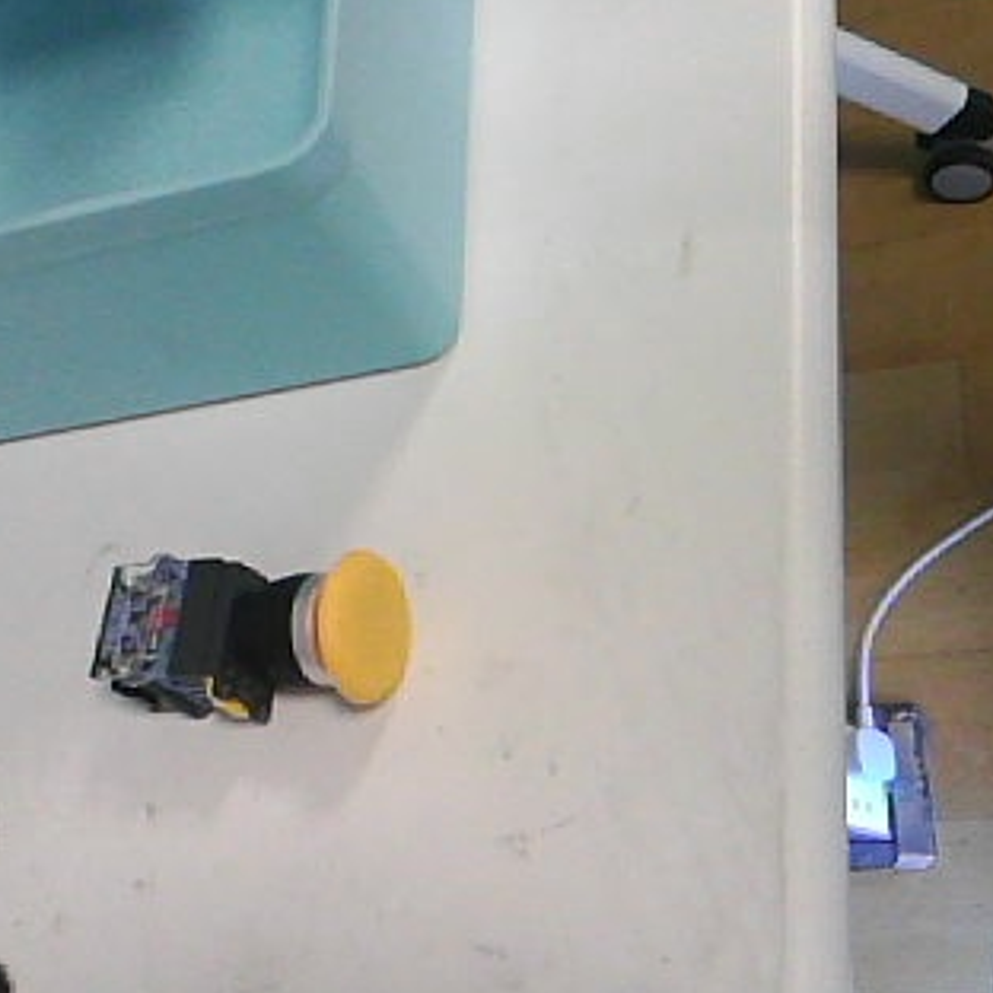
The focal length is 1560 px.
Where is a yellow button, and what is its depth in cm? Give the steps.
Position in the image: (364, 599)
Edge pixels: (364, 552), (364, 704)
Span in pixels = 704 - 552 = 152 px
Physical span ≈ 3.8 cm
Distance from the camera = focal length * physical span / span in pixels = 1560 * 3.8 / 152 = 39.0 cm
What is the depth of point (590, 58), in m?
0.47
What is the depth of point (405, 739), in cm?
39.6
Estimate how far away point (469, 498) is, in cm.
42.1
